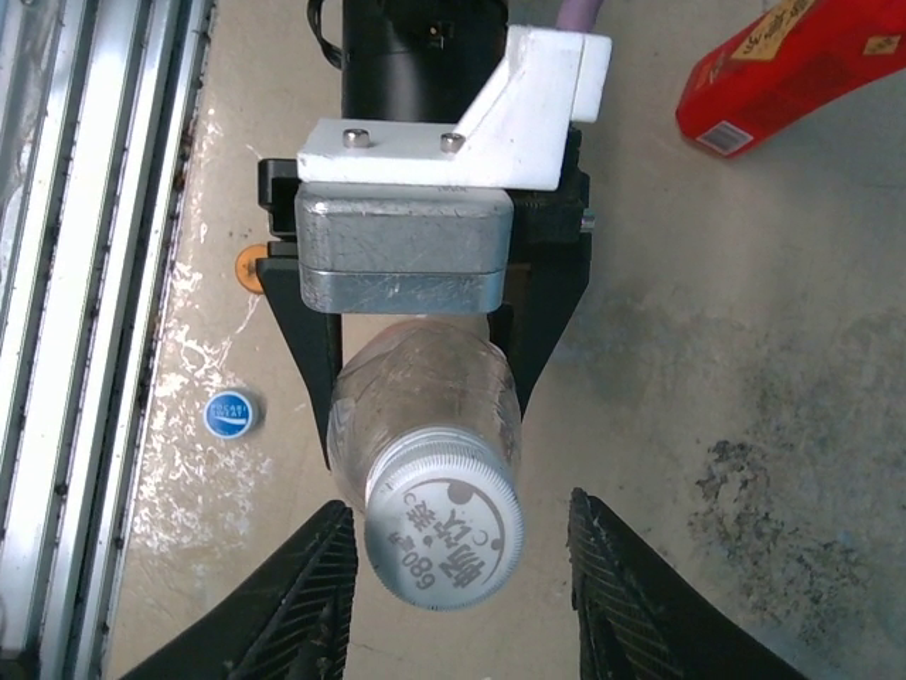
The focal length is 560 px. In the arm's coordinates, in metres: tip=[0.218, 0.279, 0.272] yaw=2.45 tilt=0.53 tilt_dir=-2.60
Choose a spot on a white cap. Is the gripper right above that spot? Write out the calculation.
White cap: at (445, 536)
Where the gripper would land: (460, 523)
Gap right in the picture ≈ -0.002 m
Gap up in the picture ≈ -0.003 m
Picture right, in the arm's axes = (cos(yaw), sin(yaw)) = (cos(2.45), sin(2.45)) = (-0.770, 0.638)
Picture up, in the arm's axes = (-sin(yaw), cos(yaw)) = (-0.638, -0.770)
Move = gap right × picture right + gap up × picture up = -0.002 × (-0.770, 0.638) + (-0.003) × (-0.638, -0.770) = (0.003, 0.001) m
New position = tip + move = (0.218, 0.279) + (0.003, 0.001) = (0.221, 0.280) m
Distance to move = √(0.003² + 0.001²) = 0.003 m
Lined up (within 0.02 m)? 0.003 < 0.02, so yes
